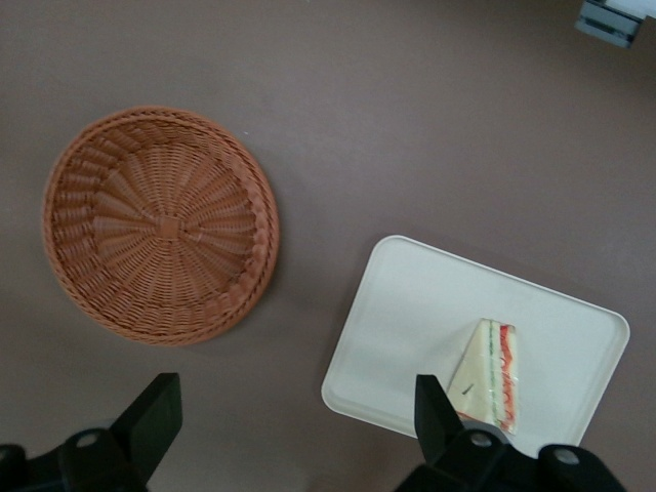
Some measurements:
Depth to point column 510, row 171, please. 0.525 meters.
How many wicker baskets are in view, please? One
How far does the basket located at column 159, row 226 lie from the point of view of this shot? 0.526 meters.
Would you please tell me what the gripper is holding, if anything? It doesn't appear to be holding anything
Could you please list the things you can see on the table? A wicker basket, a white tray, a wedge-shaped sandwich, and part of a grey object at the top edge
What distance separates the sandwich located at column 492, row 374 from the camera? 0.500 meters.
